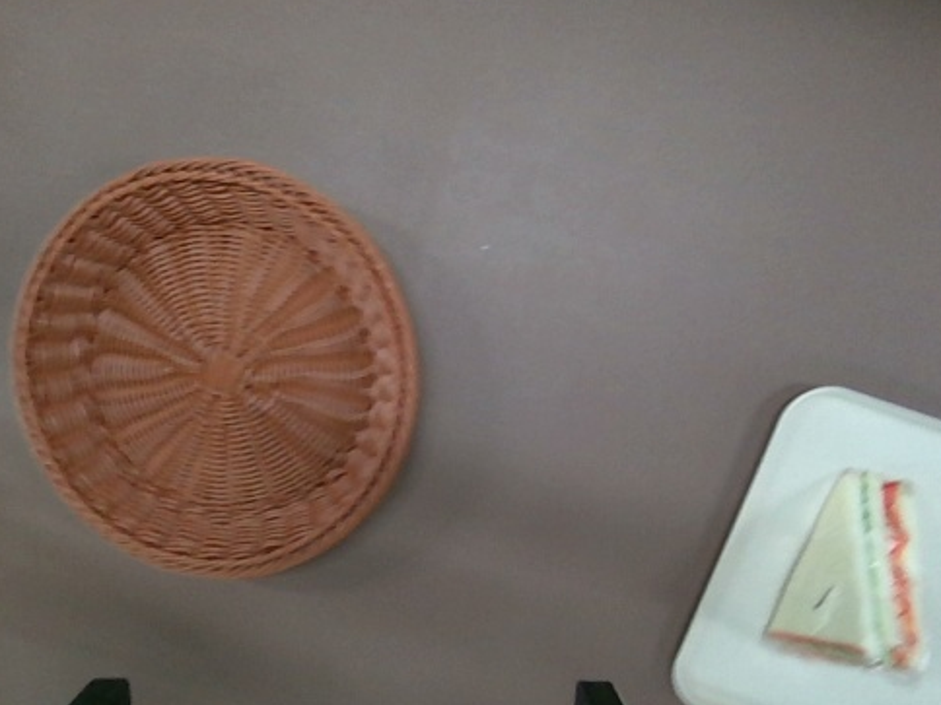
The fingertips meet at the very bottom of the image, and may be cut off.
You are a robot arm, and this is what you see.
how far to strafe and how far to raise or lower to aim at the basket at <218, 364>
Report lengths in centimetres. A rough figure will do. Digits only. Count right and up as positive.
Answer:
(-13, 5)
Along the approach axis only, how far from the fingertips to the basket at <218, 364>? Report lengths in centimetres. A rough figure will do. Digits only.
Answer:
42
